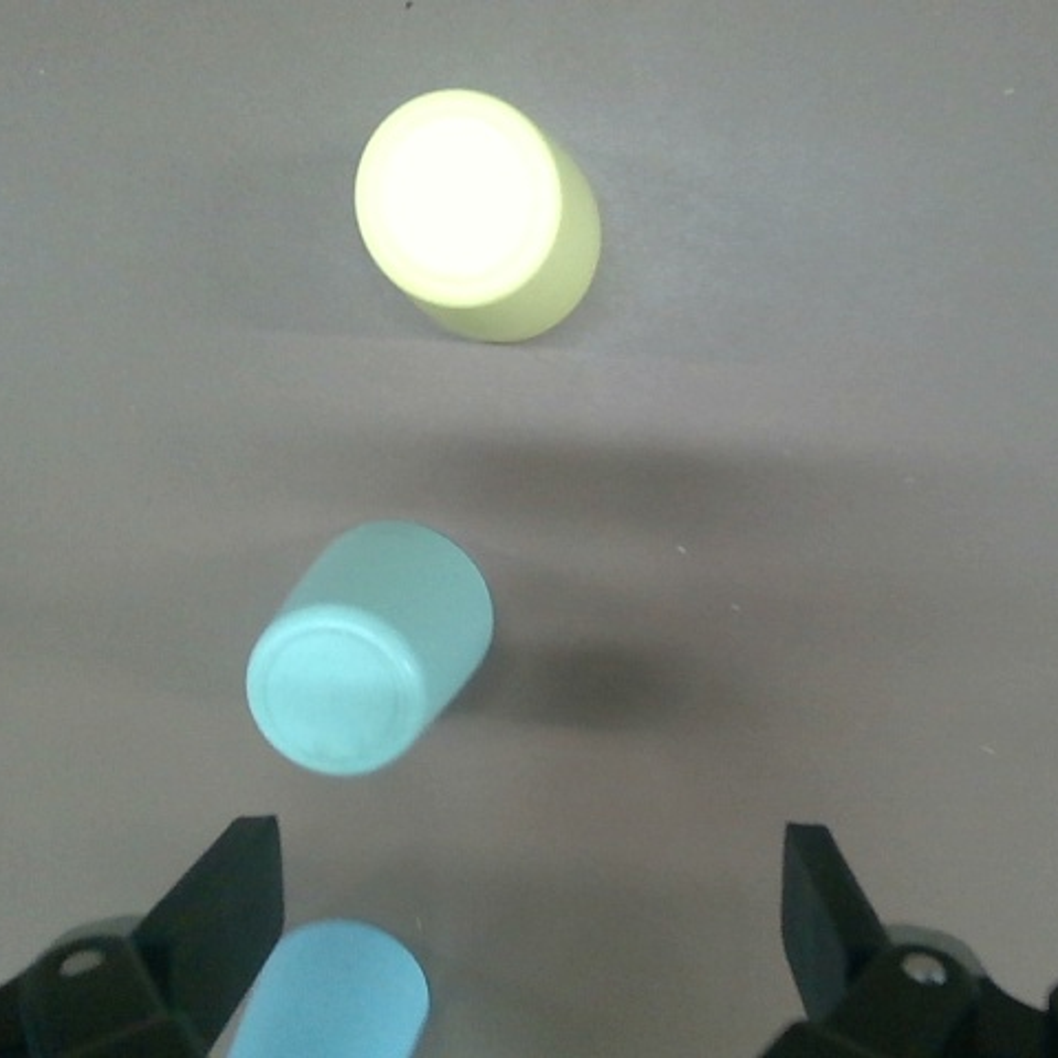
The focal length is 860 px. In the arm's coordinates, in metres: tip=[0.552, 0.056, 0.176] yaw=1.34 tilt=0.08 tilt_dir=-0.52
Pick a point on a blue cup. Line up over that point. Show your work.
Blue cup: pixel (382, 629)
Spot straight below the gripper: (574, 595)
Error right in the image ≈ -0.055 m
Error up in the image ≈ 0.012 m (as if seen from straight overhead; perspective puts the point's pixel below the landing spot)
Image right, in the arm's axes = (cos(yaw), sin(yaw)) = (cos(1.34), sin(1.34)) = (0.229, 0.973)
Image up, in the arm's axes = (-sin(yaw), cos(yaw)) = (-0.973, 0.229)
Move = error right × image right + error up × image up = -0.055 × (0.229, 0.973) + 0.012 × (-0.973, 0.229) = (-0.024, -0.051) m
Goal = tip + move = (0.552, 0.056) + (-0.024, -0.051) = (0.528, 0.005) m
Length of the move = √((-0.024)² + (-0.051)²) = 0.056 m
Lined up already (within 0.02 m)? 0.056 ≥ 0.02, so no
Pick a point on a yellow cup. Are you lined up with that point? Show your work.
Yellow cup: pixel (474, 210)
Spot straight below the gripper: (574, 595)
Error right in the image ≈ -0.022 m
Error up in the image ≈ 0.132 m
Image right, in the arm's axes = (cos(yaw), sin(yaw)) = (cos(1.34), sin(1.34)) = (0.229, 0.973)
Image up, in the arm's axes = (-sin(yaw), cos(yaw)) = (-0.973, 0.229)
Move = error right × image right + error up × image up = -0.022 × (0.229, 0.973) + 0.132 × (-0.973, 0.229) = (-0.133, 0.009) m
Goal = tip + move = (0.552, 0.056) + (-0.133, 0.009) = (0.419, 0.065) m
Length of the move = √((-0.133)² + 0.009²) = 0.133 m
Lined up (within 0.02 m)? 0.133 ≥ 0.02, so no
